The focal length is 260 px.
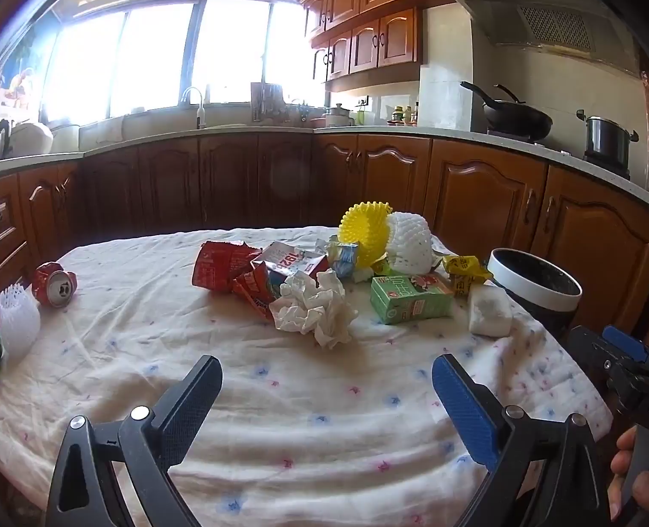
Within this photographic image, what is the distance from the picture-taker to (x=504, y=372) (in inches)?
7.40

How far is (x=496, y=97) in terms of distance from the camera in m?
0.916

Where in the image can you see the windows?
(161, 54)

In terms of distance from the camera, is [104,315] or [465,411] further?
[104,315]

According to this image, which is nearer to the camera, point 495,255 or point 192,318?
point 192,318

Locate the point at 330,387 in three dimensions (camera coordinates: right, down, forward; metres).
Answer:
(0.004, 0.095, 0.189)

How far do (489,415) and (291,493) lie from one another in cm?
12.1

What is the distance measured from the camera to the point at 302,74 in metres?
1.910

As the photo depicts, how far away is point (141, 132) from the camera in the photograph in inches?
52.66

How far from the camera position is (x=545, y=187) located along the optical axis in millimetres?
553

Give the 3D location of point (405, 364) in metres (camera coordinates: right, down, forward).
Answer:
(0.072, 0.088, 0.213)

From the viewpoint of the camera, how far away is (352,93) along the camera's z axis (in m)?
1.926

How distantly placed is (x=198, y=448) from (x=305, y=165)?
1660mm

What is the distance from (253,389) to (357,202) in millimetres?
1229

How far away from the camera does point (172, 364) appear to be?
18.7 centimetres

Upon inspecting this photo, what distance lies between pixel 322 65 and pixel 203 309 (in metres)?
2.219

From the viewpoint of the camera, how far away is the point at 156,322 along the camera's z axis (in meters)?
0.241
